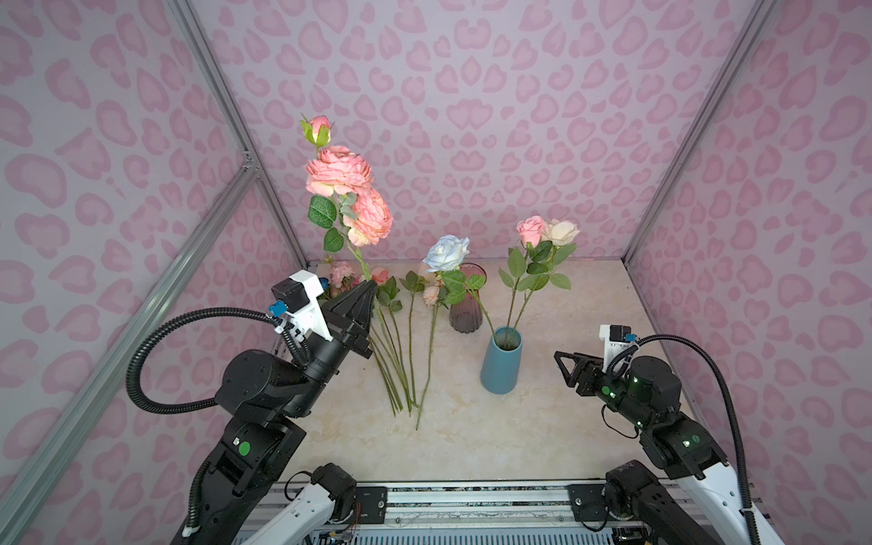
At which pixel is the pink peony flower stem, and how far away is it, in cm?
(340, 270), 104.6 cm
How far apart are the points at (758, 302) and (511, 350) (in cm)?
56.6
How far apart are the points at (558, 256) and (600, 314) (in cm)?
49.5
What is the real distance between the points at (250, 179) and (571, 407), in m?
1.036
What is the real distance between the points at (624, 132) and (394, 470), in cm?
104.9
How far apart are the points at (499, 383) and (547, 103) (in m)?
0.747
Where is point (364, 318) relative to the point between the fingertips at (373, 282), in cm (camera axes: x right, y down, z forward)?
-1.1, 5.4, -0.9
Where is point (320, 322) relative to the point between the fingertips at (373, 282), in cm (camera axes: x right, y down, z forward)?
-4.8, 5.2, -8.3
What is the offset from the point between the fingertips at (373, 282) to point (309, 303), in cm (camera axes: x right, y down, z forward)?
-5.7, 2.8, -9.4
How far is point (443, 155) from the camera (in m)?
0.965
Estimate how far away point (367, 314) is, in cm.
49.9
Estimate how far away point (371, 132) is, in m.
0.922
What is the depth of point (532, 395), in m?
0.914
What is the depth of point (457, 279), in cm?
64.3
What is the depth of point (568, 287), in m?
0.727
